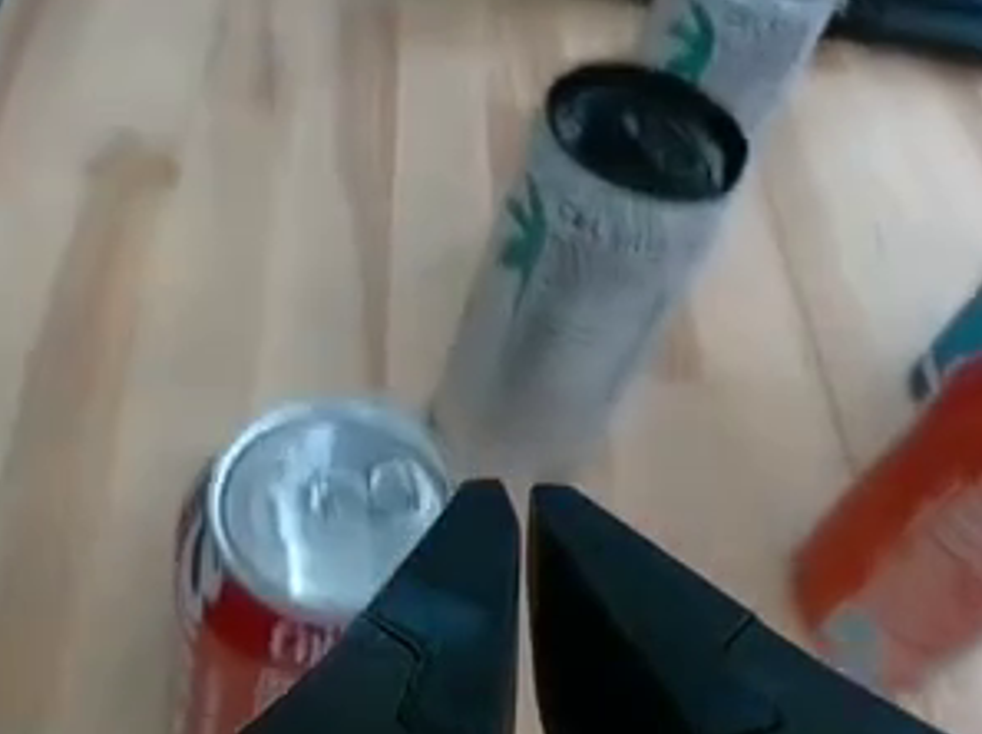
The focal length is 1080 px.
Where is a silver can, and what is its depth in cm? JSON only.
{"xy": [619, 200], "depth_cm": 25.7}
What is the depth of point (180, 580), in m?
0.220
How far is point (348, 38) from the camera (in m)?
0.534
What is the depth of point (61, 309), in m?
0.388
